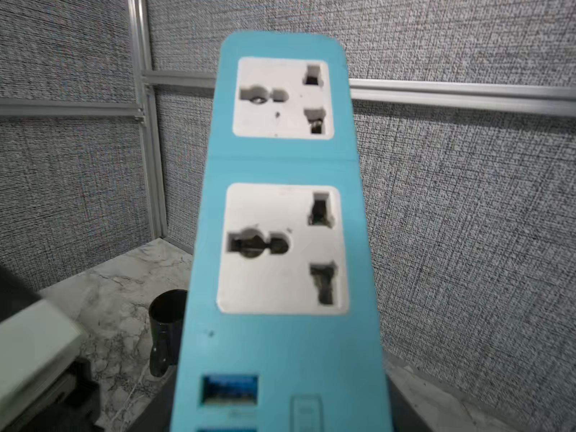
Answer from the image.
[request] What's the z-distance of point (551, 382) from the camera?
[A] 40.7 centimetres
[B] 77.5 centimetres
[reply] [A] 40.7 centimetres
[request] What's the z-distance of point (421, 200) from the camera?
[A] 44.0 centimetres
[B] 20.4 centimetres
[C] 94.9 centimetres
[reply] [A] 44.0 centimetres
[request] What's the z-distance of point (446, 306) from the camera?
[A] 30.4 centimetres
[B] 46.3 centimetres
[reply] [B] 46.3 centimetres
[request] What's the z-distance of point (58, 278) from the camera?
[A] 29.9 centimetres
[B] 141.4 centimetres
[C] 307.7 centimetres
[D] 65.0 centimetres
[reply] [D] 65.0 centimetres
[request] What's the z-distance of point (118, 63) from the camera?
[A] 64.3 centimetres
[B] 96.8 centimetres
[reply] [A] 64.3 centimetres
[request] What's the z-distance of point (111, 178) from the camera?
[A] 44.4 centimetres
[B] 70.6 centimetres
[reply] [B] 70.6 centimetres
